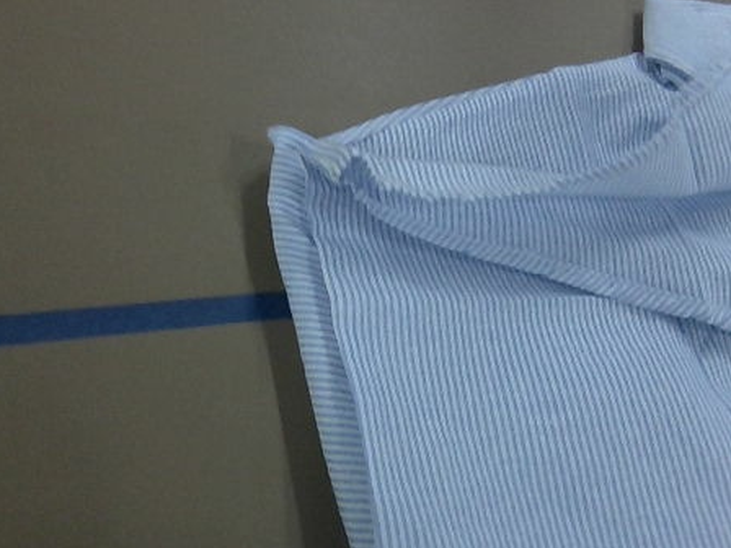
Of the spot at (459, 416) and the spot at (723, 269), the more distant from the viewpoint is the spot at (723, 269).
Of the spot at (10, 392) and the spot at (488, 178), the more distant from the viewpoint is the spot at (488, 178).
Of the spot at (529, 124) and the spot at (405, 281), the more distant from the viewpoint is the spot at (529, 124).
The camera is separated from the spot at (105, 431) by 21.3 cm.
